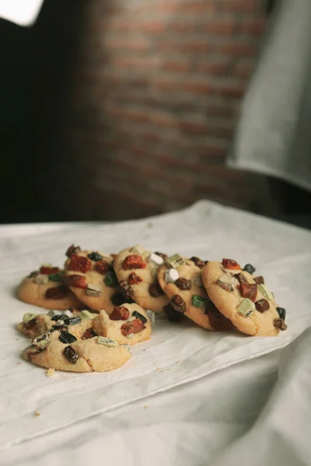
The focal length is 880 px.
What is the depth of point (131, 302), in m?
0.63
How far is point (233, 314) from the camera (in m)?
0.60
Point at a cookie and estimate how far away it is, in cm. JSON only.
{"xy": [75, 346], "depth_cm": 56.4}
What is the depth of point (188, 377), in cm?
55.3
